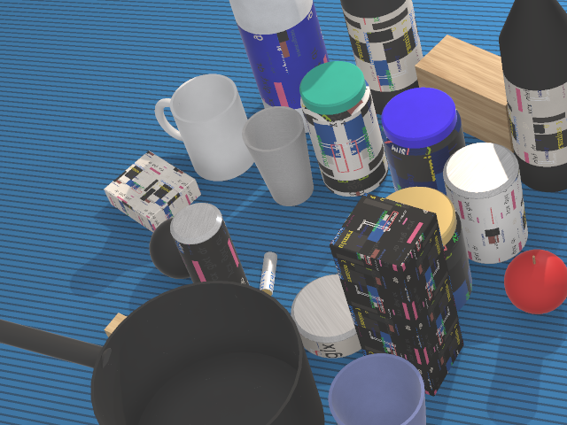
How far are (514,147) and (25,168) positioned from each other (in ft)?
1.962

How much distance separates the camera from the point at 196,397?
4.321 ft

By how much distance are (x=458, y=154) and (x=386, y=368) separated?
0.812ft

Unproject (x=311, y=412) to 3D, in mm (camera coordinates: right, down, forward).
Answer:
(26, 184, 1213)

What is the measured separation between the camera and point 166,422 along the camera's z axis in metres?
1.305

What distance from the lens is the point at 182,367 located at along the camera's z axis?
1341mm

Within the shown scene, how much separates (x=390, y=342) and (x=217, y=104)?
0.427 metres

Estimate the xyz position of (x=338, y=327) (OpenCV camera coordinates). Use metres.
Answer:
(0.054, 0.113, 1.296)

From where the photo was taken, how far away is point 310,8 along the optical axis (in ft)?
4.709

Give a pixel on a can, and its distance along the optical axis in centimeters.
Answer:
(206, 244), 128.6 centimeters

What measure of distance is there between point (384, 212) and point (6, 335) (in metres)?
0.385

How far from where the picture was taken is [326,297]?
1.324 m

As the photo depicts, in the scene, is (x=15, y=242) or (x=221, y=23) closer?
(x=15, y=242)

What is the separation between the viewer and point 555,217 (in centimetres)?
137.0

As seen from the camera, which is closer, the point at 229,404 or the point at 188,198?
the point at 229,404

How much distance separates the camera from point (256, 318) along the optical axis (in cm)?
128.6

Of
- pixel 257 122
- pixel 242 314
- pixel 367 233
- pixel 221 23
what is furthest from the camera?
pixel 221 23

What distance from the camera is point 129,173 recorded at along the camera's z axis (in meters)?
1.517
